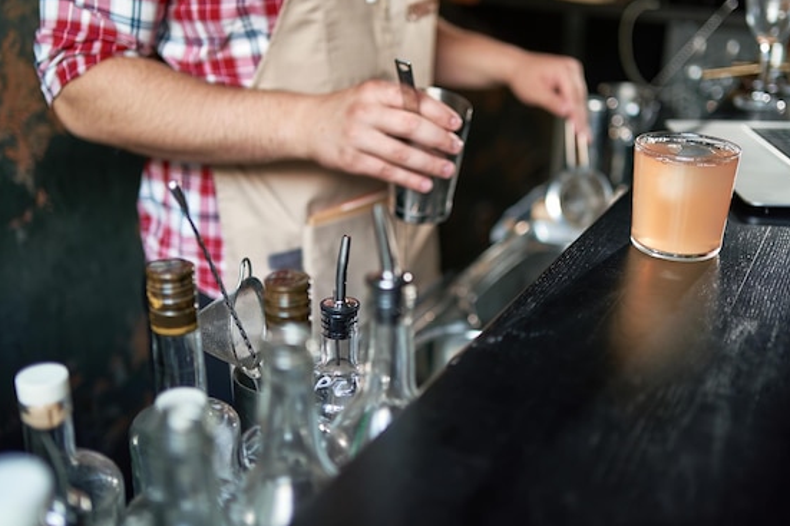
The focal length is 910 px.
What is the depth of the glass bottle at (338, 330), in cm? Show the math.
Endpoints: (343, 236), (343, 410)
Real size ≈ 12.6 cm
Size in the image = 410 − 236 = 174 px
Depth = focal length × real size / size in the image = 910 × 12.6 / 174 = 65.9 cm
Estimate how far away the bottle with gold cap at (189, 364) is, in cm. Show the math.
Endpoints: (146, 265), (146, 488)
Real size ≈ 14.3 cm
Size in the image = 488 − 265 = 223 px
Depth = focal length × real size / size in the image = 910 × 14.3 / 223 = 58.4 cm
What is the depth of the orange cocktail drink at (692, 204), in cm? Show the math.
Endpoints: (685, 133), (685, 261)
Real size ≈ 11.3 cm
Size in the image = 261 − 133 = 128 px
Depth = focal length × real size / size in the image = 910 × 11.3 / 128 = 80.3 cm
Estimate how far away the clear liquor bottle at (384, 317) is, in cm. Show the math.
Endpoints: (386, 209), (337, 463)
Real size ≈ 15.6 cm
Size in the image = √((386 − 337)² + (463 − 209)²) = 259 px
Depth = focal length × real size / size in the image = 910 × 15.6 / 259 = 54.8 cm
